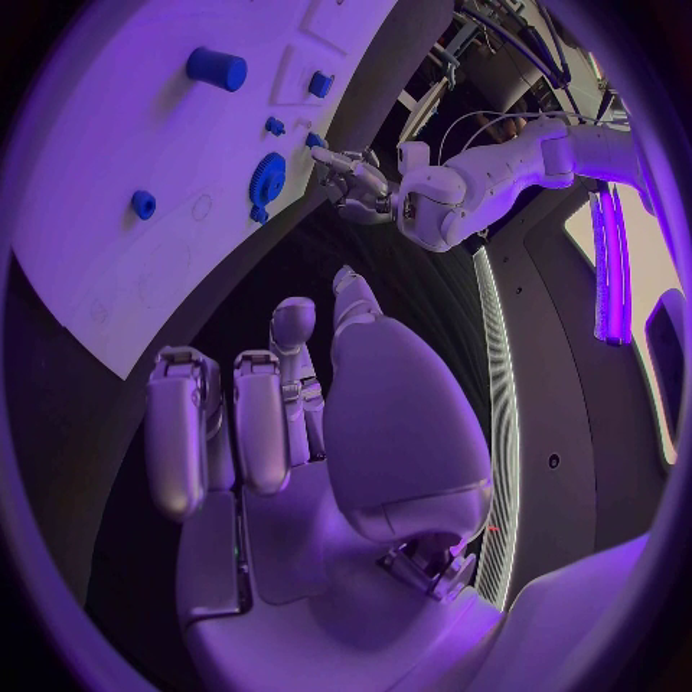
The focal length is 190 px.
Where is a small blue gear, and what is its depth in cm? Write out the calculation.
Position in the image: (267, 180)
Edge pixels: (251, 214), (280, 156)
Span in pixels = √((280 - 251)² + (214 - 156)²) = 65 px
Physical span ≈ 7.2 cm
Distance from the camera = focal length × physical span / span in pixels = 190 × 7.2 / 65 = 21.0 cm
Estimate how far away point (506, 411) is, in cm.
112.9
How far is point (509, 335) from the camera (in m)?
1.416
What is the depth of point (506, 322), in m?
1.506
